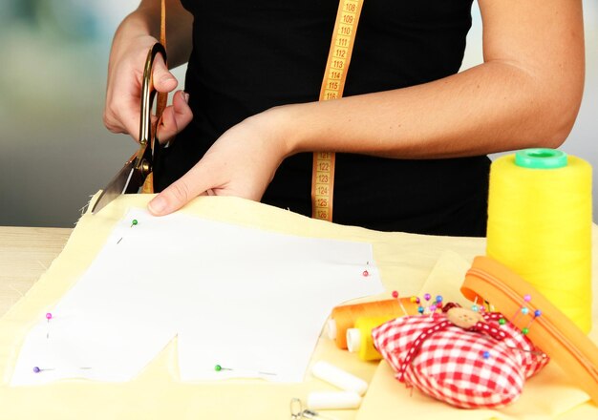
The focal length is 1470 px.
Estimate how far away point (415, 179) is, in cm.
124.3
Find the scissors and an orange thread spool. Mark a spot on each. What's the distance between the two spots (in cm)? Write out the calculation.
Scissors: pixel (147, 139), depth ~ 118.3 cm
Orange thread spool: pixel (367, 311), depth ~ 93.6 cm
Difference across the image ~ 20.5 cm
Depth difference = 118.3 - 93.6 = 24.7 cm
Distance = sqrt(difference across the image**2 + depth difference**2) = sqrt(20.5**2 + 24.7**2) = 32.1 cm
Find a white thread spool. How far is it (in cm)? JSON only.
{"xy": [339, 377], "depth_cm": 90.0}
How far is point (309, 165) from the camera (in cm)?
124.3
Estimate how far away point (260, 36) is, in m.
1.25
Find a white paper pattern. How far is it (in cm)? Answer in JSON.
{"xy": [198, 304], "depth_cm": 99.5}
